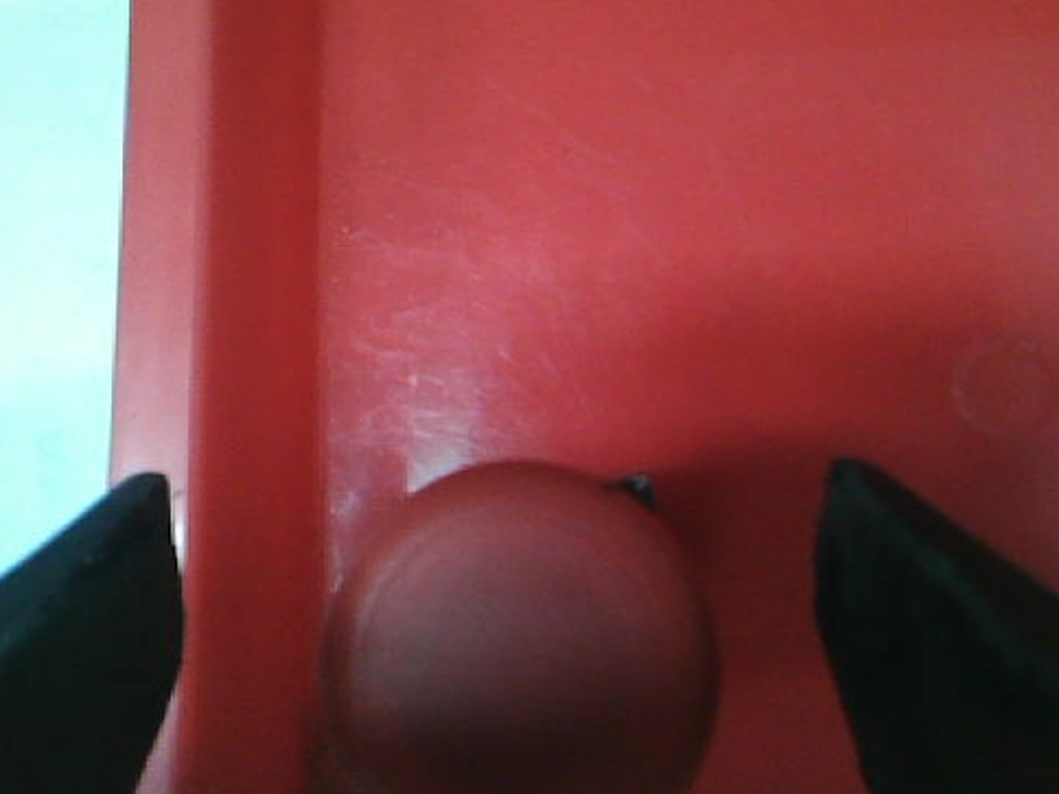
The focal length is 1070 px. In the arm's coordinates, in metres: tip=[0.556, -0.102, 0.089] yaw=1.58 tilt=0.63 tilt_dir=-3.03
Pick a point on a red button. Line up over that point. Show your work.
Red button: at (521, 631)
Going straight down, the gripper lands at: (523, 552)
Error right in the image: about 0.000 m
Error up in the image: about -0.007 m
Image right, in the arm's axes = (cos(yaw), sin(yaw)) = (cos(1.58), sin(1.58)) = (-0.009, 1.000)
Image up, in the arm's axes = (-sin(yaw), cos(yaw)) = (-1.000, -0.009)
Move = error right * image right + error up * image up = 0.000 * (-0.009, 1.000) + (-0.007) * (-1.000, -0.009) = (0.007, 0.000) m
Target = tip + move = (0.556, -0.102) + (0.007, 0.000) = (0.563, -0.102) m
Length of the move = sqrt(0.007^2 + 0.000^2) = 0.007 m
Lined up before moving (within 0.02 m)? 0.007 < 0.02, so yes
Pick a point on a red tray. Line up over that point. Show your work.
Red tray: at (720, 152)
Going straight down, the gripper lands at: (523, 552)
Error right in the image: about 0.032 m
Error up in the image: about 0.067 m
Image right, in the arm's axes = (cos(yaw), sin(yaw)) = (cos(1.58), sin(1.58)) = (-0.009, 1.000)
Image up, in the arm's axes = (-sin(yaw), cos(yaw)) = (-1.000, -0.009)
Move = error right * image right + error up * image up = 0.032 * (-0.009, 1.000) + 0.067 * (-1.000, -0.009) = (-0.067, 0.031) m
Target = tip + move = (0.556, -0.102) + (-0.067, 0.031) = (0.489, -0.071) m
Length of the move = sqrt((-0.067)^2 + 0.031^2) = 0.074 m
Lined up before moving (within 0.02 m)? 0.074 >= 0.02, so no
